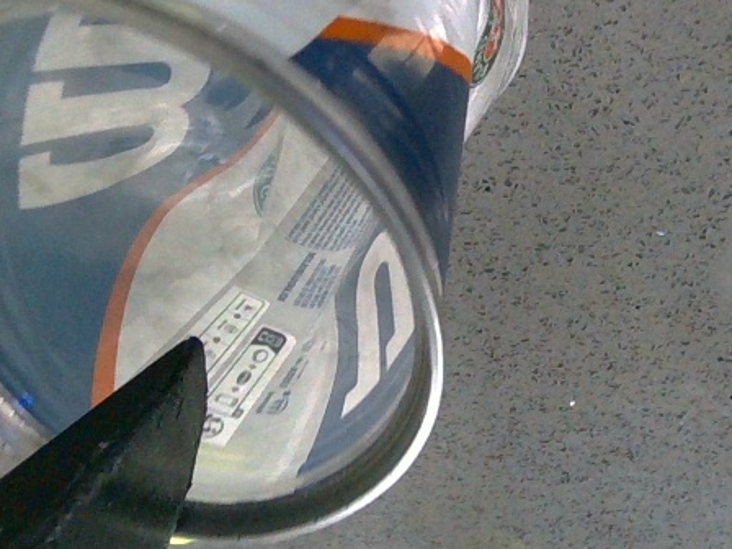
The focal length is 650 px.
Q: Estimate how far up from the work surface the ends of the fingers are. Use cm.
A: I'd estimate 17.6 centimeters.
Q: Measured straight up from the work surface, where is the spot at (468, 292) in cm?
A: Its height is 0.0 centimeters.
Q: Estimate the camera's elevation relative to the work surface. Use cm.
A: The camera is at 25.7 centimeters.
